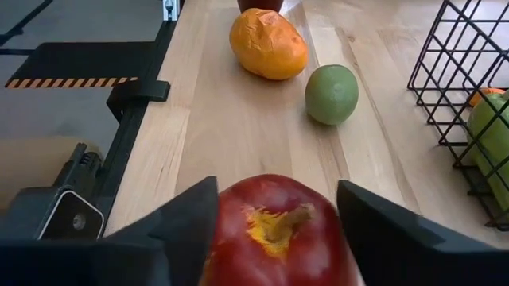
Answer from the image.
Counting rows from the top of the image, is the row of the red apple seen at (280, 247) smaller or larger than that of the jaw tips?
Larger.
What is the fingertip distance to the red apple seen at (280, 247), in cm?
2.5 cm.
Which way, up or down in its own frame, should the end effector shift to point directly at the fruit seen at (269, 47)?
Up.
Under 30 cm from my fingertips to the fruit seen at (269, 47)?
Yes.
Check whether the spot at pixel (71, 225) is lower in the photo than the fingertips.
Yes.
